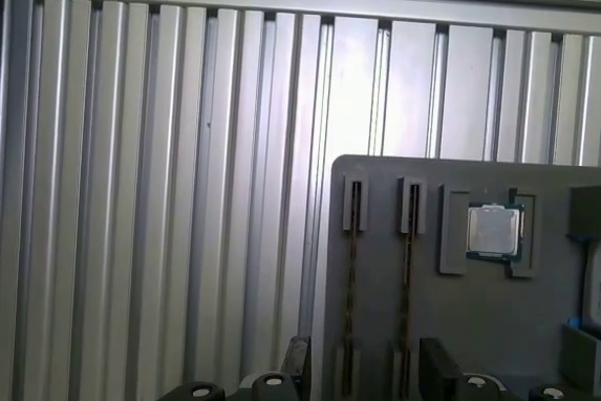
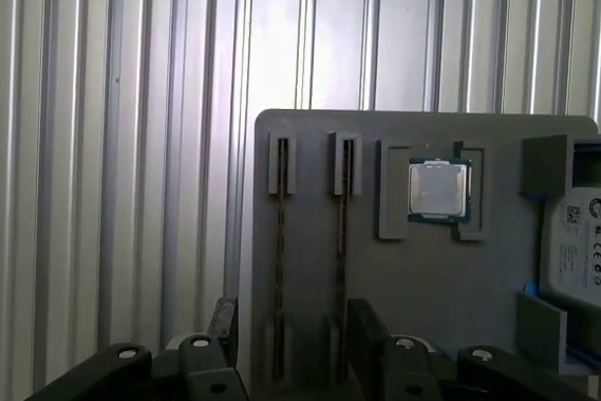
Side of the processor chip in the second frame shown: right.
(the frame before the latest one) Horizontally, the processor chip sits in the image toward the right.
